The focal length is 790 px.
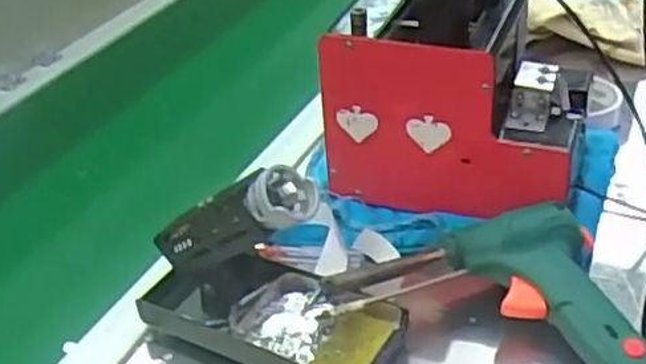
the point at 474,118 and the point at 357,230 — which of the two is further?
the point at 357,230

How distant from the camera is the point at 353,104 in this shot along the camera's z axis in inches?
22.55

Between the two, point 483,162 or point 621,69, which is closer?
point 483,162

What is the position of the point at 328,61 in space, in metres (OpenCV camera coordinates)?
(0.004, -0.084, 0.557)

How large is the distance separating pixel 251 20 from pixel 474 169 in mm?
570

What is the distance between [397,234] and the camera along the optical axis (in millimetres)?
585

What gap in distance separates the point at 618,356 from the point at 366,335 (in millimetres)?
150

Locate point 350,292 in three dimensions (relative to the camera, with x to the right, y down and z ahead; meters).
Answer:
(0.018, 0.071, 0.511)

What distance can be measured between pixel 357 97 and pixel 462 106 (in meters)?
0.075

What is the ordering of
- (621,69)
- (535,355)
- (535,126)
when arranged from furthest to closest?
(621,69)
(535,126)
(535,355)

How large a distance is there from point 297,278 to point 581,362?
18.9 cm

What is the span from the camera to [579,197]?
2.033 feet

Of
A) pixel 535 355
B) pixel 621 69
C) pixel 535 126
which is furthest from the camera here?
pixel 621 69

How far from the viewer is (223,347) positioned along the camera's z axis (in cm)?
50.2

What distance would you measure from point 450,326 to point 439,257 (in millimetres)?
49

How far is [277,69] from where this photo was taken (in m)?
1.093

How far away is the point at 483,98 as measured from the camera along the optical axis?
53.2 cm

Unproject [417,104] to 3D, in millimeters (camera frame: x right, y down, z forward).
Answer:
(66, -54, 554)

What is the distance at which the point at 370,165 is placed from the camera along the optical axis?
23.77 inches

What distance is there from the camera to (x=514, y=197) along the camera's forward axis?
0.581 meters

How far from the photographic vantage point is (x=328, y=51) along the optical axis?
1.809 feet

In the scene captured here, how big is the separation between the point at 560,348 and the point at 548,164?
126 mm
